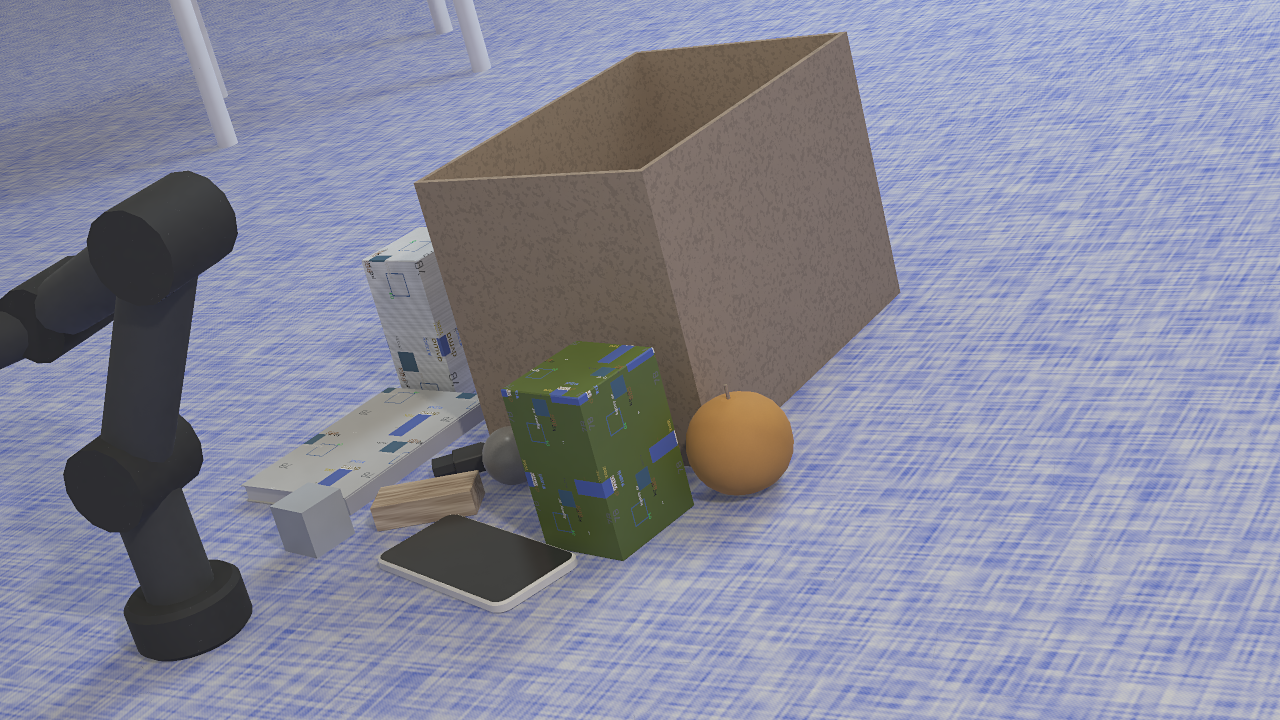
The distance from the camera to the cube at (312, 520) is 1.32 metres.
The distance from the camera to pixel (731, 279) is 1.31 metres.
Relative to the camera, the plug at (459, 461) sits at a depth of 1.39 metres.
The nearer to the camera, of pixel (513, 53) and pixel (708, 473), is pixel (708, 473).
